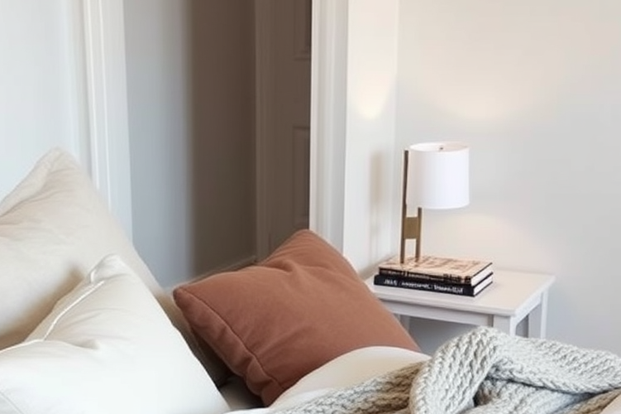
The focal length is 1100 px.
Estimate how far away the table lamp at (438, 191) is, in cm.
295.3
